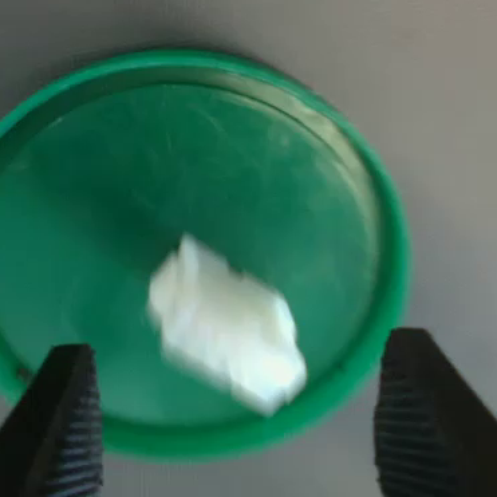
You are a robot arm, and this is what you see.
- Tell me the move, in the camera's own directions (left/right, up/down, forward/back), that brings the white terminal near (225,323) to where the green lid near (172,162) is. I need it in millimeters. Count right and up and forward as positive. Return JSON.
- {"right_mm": -10, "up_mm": 29, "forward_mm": -1}
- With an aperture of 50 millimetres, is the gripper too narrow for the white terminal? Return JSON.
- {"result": false}
